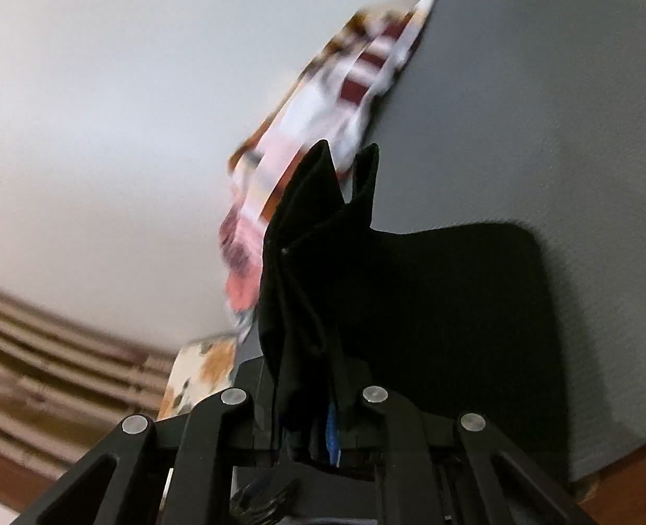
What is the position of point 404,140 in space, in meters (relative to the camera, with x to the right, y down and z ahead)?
(0.114, -0.165, 0.410)

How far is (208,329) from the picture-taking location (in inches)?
46.94

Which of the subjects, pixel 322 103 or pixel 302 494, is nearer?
pixel 302 494

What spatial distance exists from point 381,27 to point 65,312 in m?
1.561

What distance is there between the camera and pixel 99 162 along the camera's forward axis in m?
0.656

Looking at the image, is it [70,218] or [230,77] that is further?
[70,218]

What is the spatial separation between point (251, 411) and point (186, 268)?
0.961 metres

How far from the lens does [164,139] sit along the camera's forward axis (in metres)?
0.643

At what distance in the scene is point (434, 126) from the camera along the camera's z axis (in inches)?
13.80

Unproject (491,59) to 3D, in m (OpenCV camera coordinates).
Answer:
(0.188, -0.215, 0.264)

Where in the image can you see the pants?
(322, 235)

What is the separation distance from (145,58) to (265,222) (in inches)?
17.47

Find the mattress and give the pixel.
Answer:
[590,104]

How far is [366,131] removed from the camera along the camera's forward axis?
524 mm

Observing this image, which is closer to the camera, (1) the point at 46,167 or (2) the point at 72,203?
(1) the point at 46,167

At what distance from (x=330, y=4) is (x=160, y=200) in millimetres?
626

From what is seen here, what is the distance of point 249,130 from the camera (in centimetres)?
65.4

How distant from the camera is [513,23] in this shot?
0.230 m

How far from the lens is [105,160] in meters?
0.655
